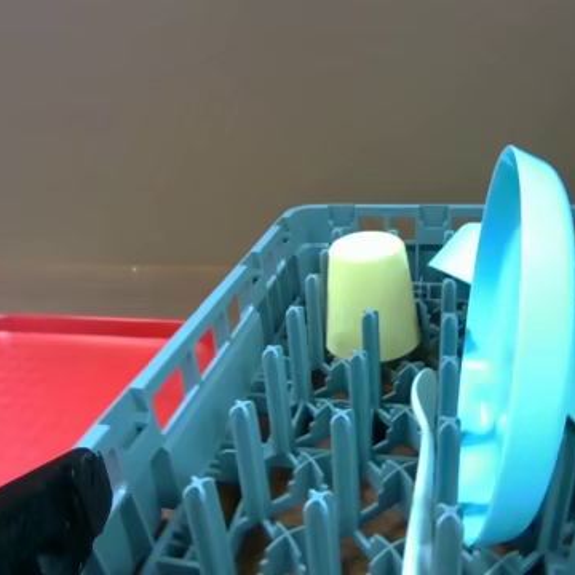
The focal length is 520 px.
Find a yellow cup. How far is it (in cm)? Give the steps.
Position in the image: (369, 264)
Edge pixels: (328, 296), (412, 296)
Size in the image = 412 - 328 = 84 px
Real size ≈ 6.4 cm
Distance from the camera = focal length · real size / size in the image = 520 · 6.4 / 84 = 39.6 cm
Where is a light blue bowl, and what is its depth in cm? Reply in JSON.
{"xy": [539, 336], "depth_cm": 16.8}
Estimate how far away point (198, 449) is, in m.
0.313
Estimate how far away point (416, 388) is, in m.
0.335
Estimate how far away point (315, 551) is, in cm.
25.3
